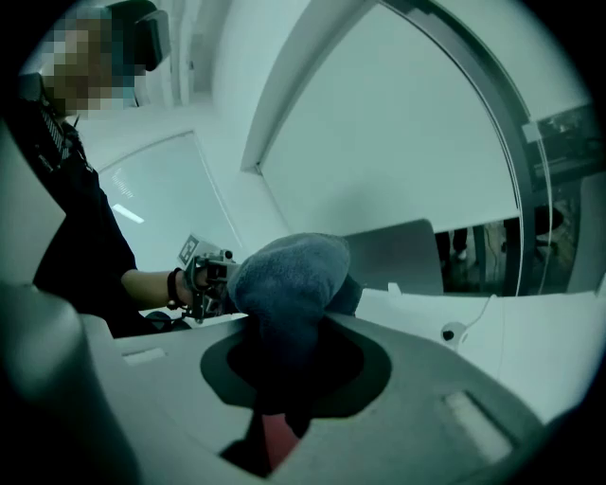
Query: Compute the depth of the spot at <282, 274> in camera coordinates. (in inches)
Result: Close to 3.5 in.
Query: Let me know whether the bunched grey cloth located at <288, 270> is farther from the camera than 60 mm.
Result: Yes
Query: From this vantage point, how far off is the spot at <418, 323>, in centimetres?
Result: 29.2 cm, roughly.
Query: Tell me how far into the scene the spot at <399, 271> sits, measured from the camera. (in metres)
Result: 0.385 m, roughly.
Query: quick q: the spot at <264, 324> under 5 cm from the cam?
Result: No
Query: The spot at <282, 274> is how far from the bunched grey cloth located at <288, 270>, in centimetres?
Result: Roughly 0.4 cm in a straight line.
